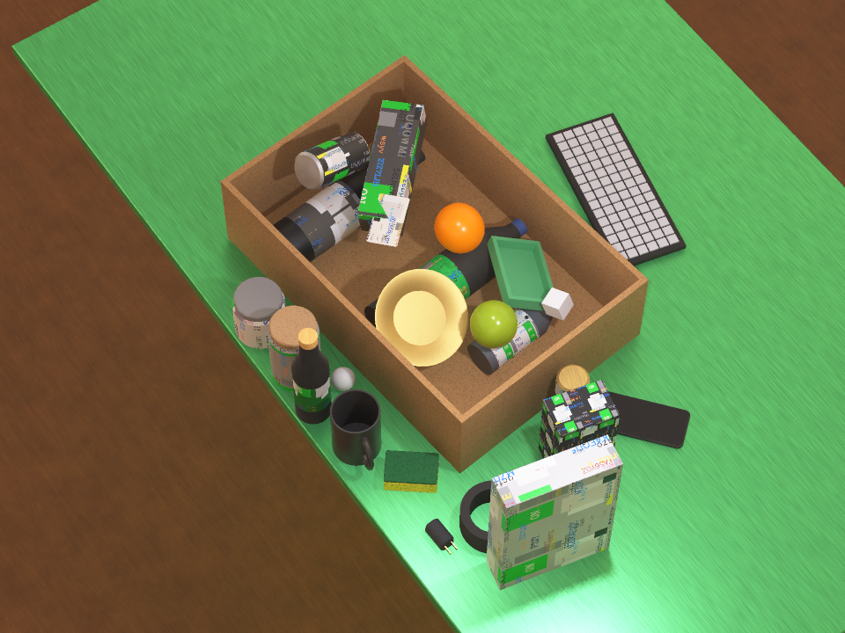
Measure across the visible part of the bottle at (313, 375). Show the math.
Actual size ≈ 6.0 cm
Edges: (292, 377), (330, 374)
Size in the image = √((330 − 292)² + (377 − 374)²) = 38 px
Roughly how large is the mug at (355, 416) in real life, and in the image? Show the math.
Actual size ≈ 12.5 cm
Edges: (355, 389), (355, 465)
Size in the image = 465 − 389 = 76 px
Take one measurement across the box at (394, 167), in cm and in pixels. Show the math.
Actual size ≈ 7.9 cm
Edges: (369, 162), (415, 172)
Size in the image = √((415 − 369)² + (172 − 162)²) = 47 px
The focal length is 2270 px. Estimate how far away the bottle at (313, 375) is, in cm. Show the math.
Distance = focal length × actual size ÷ size in the image = 2270 × 6.0 ÷ 38 = 358.4 cm
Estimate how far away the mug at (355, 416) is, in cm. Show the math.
Distance = focal length × actual size ÷ size in the image = 2270 × 12.5 ÷ 76 = 373.4 cm
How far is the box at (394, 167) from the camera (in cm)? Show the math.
Distance = focal length × actual size ÷ size in the image = 2270 × 7.9 ÷ 47 = 381.6 cm
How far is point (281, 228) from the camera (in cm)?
378.7
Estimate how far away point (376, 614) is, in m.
4.498
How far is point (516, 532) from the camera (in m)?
3.382
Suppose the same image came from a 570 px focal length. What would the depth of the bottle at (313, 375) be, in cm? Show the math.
Distance = focal length × actual size ÷ size in the image = 570 × 6.0 ÷ 38 = 90.0 cm
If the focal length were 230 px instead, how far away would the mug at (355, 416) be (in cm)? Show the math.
Distance = focal length × actual size ÷ size in the image = 230 × 12.5 ÷ 76 = 37.8 cm
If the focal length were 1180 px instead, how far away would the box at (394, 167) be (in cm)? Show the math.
Distance = focal length × actual size ÷ size in the image = 1180 × 7.9 ÷ 47 = 198.3 cm
